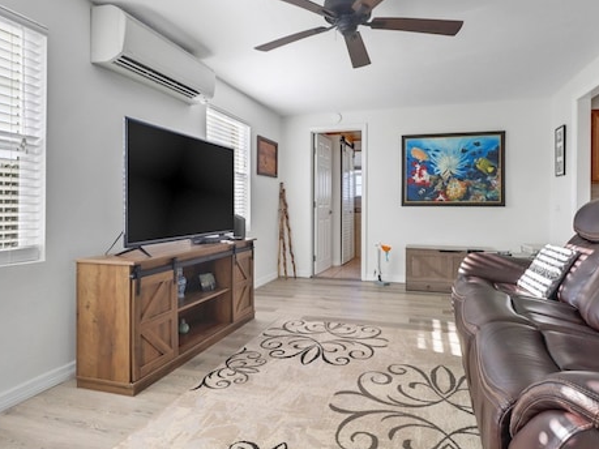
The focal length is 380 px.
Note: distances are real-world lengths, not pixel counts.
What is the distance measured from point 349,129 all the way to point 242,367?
384 centimetres

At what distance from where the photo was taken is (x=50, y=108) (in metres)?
2.26

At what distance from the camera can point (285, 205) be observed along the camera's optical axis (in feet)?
18.1

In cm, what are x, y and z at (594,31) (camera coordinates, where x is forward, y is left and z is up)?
(282, -231, 150)

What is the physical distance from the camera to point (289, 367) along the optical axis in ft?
8.02

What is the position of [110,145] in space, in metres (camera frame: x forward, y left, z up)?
(2.66, 1.29, 0.54)

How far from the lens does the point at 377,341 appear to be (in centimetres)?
288

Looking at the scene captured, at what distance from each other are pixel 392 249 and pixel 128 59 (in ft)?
12.8

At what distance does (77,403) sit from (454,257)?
400 centimetres

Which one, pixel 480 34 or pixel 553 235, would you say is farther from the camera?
pixel 553 235

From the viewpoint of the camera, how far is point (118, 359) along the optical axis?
216 centimetres

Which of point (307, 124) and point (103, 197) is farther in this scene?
point (307, 124)

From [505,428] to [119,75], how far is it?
3.00m

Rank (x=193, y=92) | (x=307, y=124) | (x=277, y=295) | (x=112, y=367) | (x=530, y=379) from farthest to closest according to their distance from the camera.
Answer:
(x=307, y=124) > (x=277, y=295) > (x=193, y=92) > (x=112, y=367) > (x=530, y=379)

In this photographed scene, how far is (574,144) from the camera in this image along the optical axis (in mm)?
3761

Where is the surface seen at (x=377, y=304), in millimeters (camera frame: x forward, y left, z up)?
(3996, -852, -864)

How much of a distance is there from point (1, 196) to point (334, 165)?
5084mm

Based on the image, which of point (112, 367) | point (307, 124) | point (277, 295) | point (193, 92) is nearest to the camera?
point (112, 367)

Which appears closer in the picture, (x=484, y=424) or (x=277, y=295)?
(x=484, y=424)

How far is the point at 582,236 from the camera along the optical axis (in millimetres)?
2296

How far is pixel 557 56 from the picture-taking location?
3306 mm

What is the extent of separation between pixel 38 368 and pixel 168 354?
0.69 m

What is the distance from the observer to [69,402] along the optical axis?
2093 millimetres
